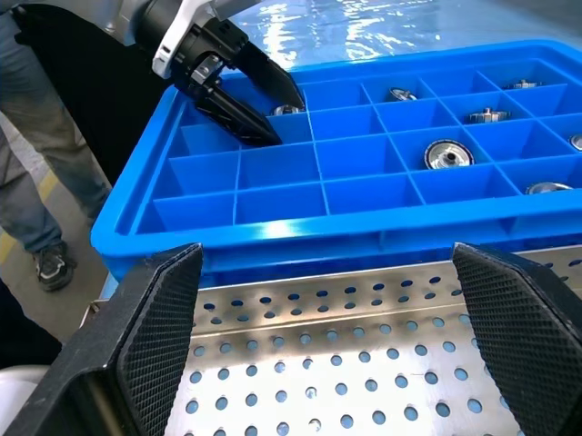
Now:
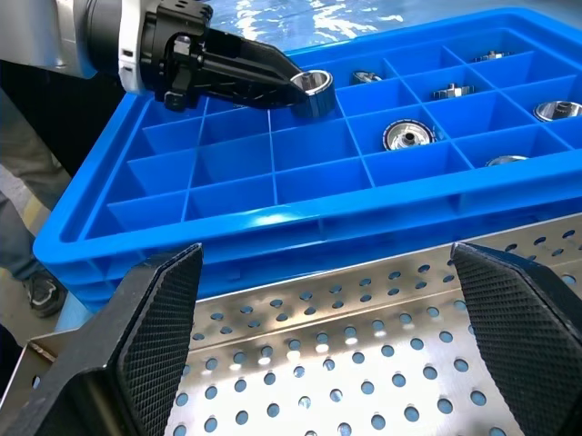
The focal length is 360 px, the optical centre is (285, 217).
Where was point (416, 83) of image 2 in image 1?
[453, 104]
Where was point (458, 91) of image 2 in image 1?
[495, 116]
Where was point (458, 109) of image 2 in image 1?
[497, 134]
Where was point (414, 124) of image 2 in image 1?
[454, 145]
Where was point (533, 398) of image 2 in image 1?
on the gripper
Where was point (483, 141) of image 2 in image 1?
[521, 168]
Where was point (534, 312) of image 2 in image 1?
on the gripper
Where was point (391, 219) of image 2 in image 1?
[433, 233]
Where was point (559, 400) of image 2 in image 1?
on the gripper
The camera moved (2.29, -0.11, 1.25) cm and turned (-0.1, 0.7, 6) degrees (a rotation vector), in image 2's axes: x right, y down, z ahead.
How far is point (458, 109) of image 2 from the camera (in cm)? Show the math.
Same point in image 1: (497, 134)
Lens distortion: small
Corrected for the turn = (497, 134) rotated by (0.1, -0.7, -6) degrees = (481, 113)
Shift in x = 481 - 458 = 23 px
Pixels from centre = 481 - 285 = 196 px
Depth = (focal length * move right - pixels from centre * move ahead) / shift = (360 * 2.29 - 196 * 1.25) / 23 = (824.4 - 245) / 23 = 579.4 / 23 = 25.2 cm
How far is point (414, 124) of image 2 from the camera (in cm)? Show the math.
Same point in image 1: (454, 145)
Lens distortion: small
Corrected for the turn = (454, 145) rotated by (0.1, -0.7, -6) degrees = (440, 128)
Shift in x = 440 - 414 = 26 px
Pixels from centre = 440 - 285 = 155 px
Depth = (focal length * move right - pixels from centre * move ahead) / shift = (360 * 2.29 - 155 * 1.25) / 26 = (824.4 - 193.75) / 26 = 630.65 / 26 = 24.3 cm
